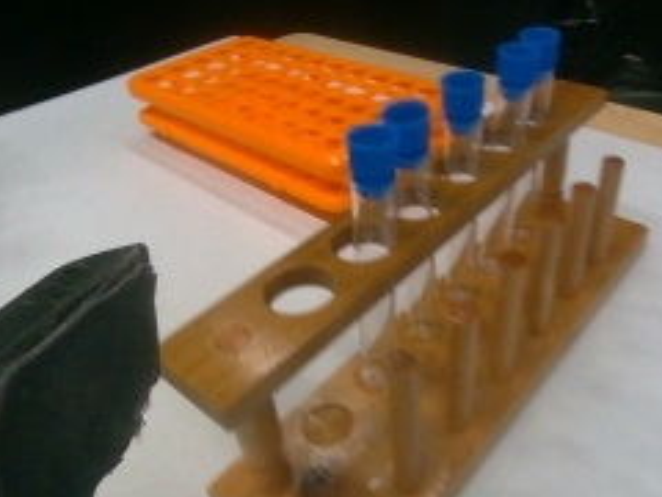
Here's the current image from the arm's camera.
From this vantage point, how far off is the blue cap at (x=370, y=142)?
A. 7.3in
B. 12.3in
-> A.
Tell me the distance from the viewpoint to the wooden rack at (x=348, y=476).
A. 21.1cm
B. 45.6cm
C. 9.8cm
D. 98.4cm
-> A.
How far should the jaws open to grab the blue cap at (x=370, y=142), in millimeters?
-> 14mm
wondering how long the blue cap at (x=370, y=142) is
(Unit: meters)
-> 0.021m
